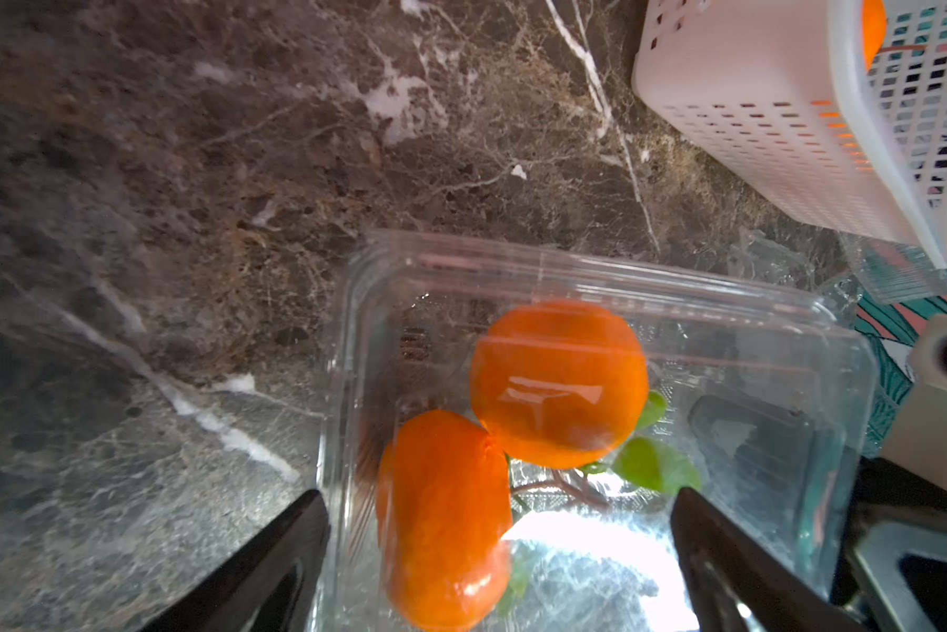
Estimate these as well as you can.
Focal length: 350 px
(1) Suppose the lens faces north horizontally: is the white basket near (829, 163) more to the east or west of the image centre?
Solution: East
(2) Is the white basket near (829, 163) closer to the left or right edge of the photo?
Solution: Right
